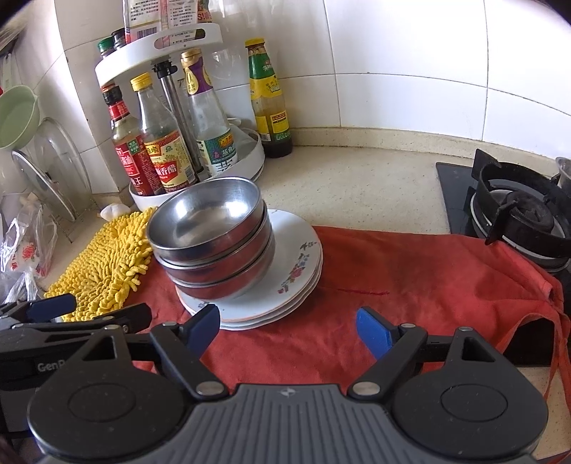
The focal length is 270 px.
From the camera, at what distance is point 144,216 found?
0.407m

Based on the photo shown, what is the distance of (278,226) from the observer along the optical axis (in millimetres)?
332

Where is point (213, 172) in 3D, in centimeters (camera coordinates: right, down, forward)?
(-12.7, -12.9, 43.0)

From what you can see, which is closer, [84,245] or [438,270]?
[438,270]

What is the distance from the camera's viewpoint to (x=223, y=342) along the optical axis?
259mm

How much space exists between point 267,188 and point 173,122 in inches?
8.01

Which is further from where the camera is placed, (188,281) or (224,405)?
(188,281)

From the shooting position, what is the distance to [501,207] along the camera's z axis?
0.750 feet

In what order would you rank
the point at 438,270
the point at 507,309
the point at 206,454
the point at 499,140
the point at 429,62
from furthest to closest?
the point at 499,140 > the point at 429,62 > the point at 438,270 > the point at 507,309 > the point at 206,454

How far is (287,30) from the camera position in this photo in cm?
41.3

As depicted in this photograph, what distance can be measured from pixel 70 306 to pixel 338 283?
0.915 ft

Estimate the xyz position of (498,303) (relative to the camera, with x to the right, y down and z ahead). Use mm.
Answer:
(207, 55, 197)

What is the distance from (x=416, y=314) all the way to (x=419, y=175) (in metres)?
0.299

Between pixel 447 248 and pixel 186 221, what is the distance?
302mm

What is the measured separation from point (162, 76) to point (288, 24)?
272 millimetres

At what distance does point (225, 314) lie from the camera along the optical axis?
0.251m

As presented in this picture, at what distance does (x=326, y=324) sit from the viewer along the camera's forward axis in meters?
0.254

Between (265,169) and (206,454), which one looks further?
(265,169)

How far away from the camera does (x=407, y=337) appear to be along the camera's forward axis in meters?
0.082

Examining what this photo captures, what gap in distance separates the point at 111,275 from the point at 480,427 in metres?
0.459

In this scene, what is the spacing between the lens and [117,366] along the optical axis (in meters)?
0.056

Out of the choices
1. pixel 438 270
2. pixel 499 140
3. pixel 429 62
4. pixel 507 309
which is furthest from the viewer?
pixel 499 140

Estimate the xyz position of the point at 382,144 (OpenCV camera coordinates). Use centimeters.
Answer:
(20.5, -22.4, 52.2)
